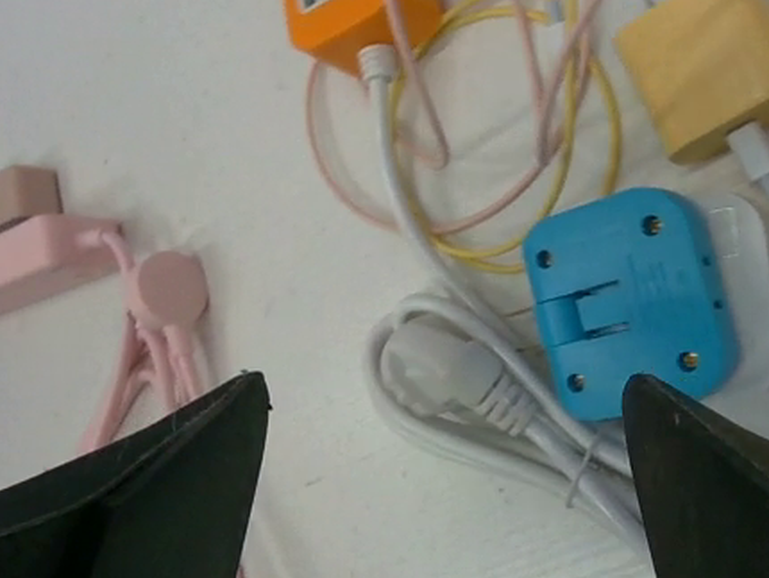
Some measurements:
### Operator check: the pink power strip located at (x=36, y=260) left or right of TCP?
left

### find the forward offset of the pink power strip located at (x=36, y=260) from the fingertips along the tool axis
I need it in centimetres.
~16.0 centimetres

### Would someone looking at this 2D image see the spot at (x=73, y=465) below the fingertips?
yes

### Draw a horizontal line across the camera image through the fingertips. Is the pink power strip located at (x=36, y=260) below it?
no

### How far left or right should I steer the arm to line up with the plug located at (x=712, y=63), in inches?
right: 2.9 inches

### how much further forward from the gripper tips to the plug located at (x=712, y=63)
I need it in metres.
~0.095 metres

